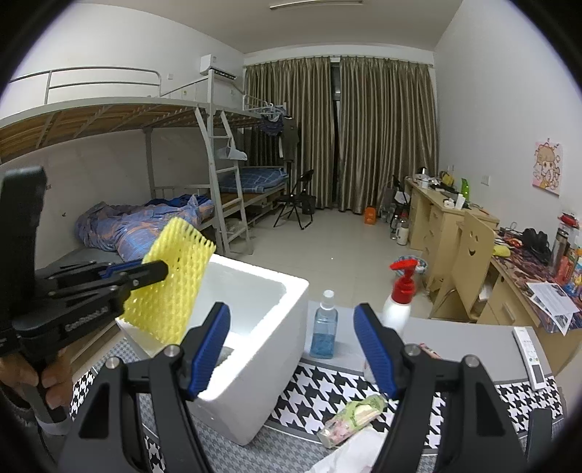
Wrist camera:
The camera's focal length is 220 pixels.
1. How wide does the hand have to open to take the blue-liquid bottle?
around 0.036 metres
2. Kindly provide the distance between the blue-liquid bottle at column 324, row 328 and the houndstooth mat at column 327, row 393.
around 0.104 metres
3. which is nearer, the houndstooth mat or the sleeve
the sleeve
